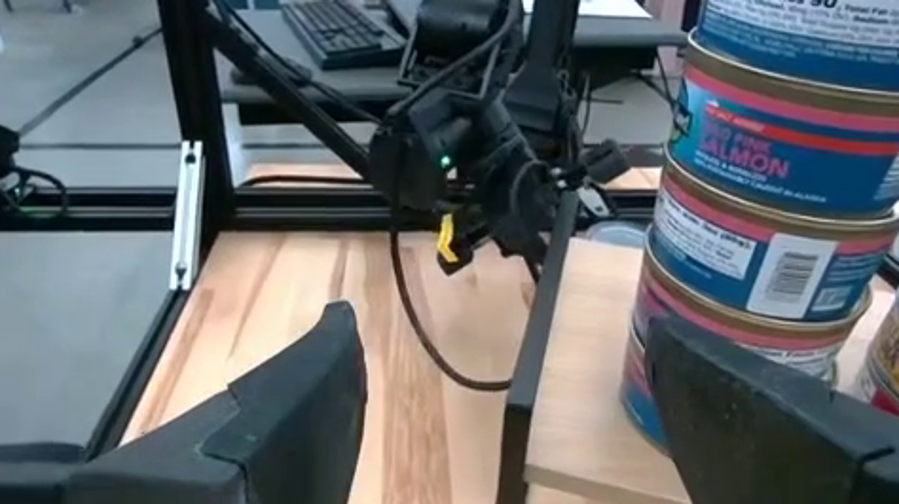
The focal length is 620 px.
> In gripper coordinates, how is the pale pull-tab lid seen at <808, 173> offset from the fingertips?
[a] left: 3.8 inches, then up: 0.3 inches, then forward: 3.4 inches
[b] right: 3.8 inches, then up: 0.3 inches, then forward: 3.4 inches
[b] right: 3.8 inches, then up: 0.3 inches, then forward: 3.4 inches
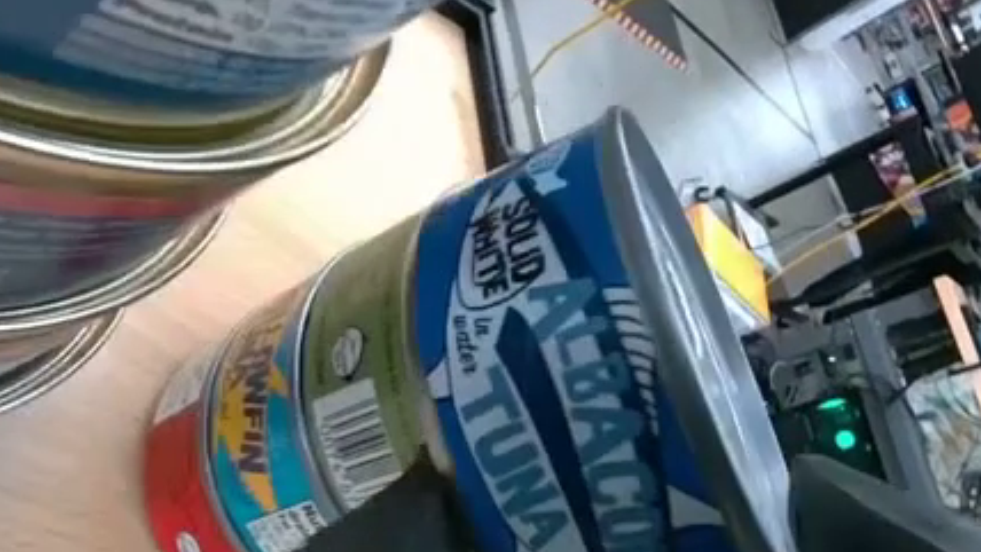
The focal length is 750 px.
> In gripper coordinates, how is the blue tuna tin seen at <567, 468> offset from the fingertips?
Left: 0.5 inches, then up: 0.5 inches, then back: 0.7 inches.
